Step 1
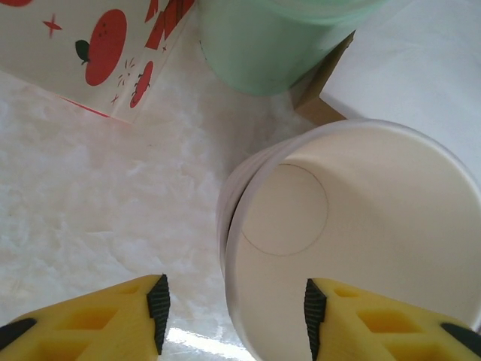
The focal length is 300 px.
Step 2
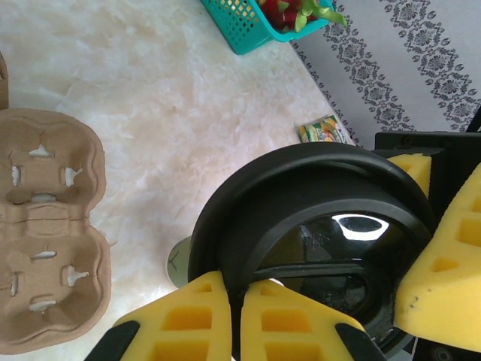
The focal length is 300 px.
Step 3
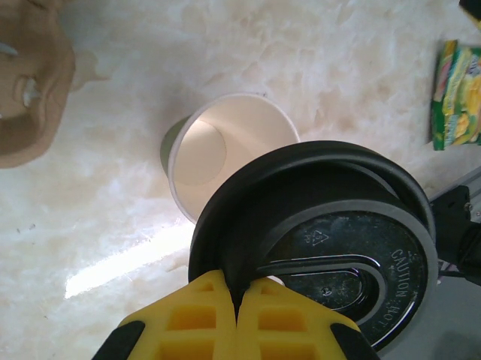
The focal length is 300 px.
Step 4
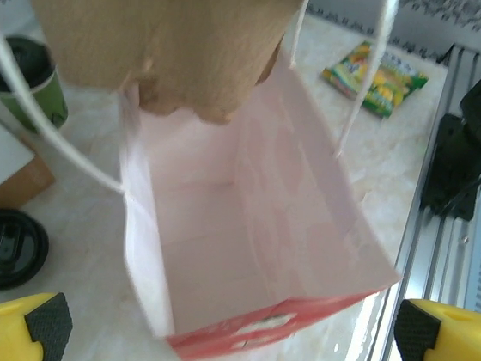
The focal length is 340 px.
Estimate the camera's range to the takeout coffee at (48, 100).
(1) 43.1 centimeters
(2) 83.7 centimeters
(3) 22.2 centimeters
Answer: 1
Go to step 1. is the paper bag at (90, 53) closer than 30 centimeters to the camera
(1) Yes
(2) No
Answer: 1
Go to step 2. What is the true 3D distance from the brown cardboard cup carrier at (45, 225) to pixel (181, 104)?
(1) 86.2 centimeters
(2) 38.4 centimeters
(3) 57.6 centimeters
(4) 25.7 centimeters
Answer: 4
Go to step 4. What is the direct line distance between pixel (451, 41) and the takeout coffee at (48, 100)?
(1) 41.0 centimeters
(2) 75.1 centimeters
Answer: 2
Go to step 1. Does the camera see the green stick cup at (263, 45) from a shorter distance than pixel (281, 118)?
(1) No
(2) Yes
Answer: 2
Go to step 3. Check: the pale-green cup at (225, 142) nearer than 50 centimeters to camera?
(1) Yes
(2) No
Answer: 1
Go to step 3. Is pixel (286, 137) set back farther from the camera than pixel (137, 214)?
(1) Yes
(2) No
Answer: 2
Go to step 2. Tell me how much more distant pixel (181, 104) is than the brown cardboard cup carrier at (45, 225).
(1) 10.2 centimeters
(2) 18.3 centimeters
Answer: 2
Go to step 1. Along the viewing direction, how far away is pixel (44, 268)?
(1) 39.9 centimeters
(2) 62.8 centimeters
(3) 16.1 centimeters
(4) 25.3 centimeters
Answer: 4
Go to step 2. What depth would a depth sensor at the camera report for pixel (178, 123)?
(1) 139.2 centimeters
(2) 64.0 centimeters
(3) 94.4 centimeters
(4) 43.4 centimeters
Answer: 4
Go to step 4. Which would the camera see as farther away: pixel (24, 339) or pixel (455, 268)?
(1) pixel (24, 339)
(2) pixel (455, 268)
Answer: 2
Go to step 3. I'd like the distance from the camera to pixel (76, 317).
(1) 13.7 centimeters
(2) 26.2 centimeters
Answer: 2
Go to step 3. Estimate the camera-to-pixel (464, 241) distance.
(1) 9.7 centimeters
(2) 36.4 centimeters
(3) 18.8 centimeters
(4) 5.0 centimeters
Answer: 2
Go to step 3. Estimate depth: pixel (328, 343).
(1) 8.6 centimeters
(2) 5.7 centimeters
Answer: 2
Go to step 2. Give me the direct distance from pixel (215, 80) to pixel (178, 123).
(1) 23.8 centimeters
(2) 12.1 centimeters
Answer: 2
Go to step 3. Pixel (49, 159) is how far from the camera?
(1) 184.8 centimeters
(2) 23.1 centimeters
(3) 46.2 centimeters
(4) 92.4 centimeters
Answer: 2
